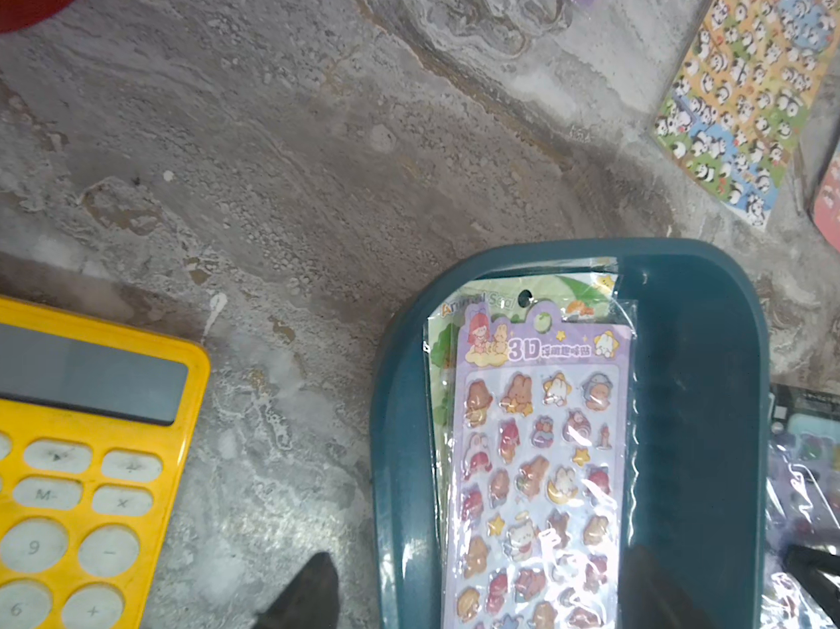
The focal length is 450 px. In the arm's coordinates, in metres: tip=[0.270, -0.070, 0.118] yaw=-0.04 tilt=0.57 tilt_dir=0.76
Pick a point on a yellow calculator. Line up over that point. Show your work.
Yellow calculator: at (24, 410)
Going straight down, the gripper lands at: (380, 426)
Offset right in the image ≈ -0.109 m
Offset up in the image ≈ 0.023 m
Image right, in the arm's axes = (cos(yaw), sin(yaw)) = (cos(-0.04), sin(-0.04)) = (0.999, -0.040)
Image up, in the arm's axes = (-sin(yaw), cos(yaw)) = (0.040, 0.999)
Move = offset right × image right + offset up × image up = -0.109 × (0.999, -0.040) + 0.023 × (0.040, 0.999) = (-0.108, 0.027) m
New position = tip + move = (0.270, -0.070) + (-0.108, 0.027) = (0.162, -0.043) m
Distance to move = √((-0.108)² + 0.027²) = 0.111 m
Lined up already (within 0.02 m)? 0.111 ≥ 0.02, so no
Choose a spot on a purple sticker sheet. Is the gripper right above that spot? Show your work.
Purple sticker sheet: at (541, 371)
Going straight down, the gripper lands at: (380, 426)
Offset right in the image ≈ 0.071 m
Offset up in the image ≈ 0.019 m
Image right, in the arm's axes = (cos(yaw), sin(yaw)) = (cos(-0.04), sin(-0.04)) = (0.999, -0.040)
Image up, in the arm's axes = (-sin(yaw), cos(yaw)) = (0.040, 0.999)
Move = offset right × image right + offset up × image up = 0.071 × (0.999, -0.040) + 0.019 × (0.040, 0.999) = (0.072, 0.016) m
New position = tip + move = (0.270, -0.070) + (0.072, 0.016) = (0.342, -0.054) m
Distance to move = √(0.072² + 0.016²) = 0.074 m
Lined up (within 0.02 m)? 0.074 ≥ 0.02, so no
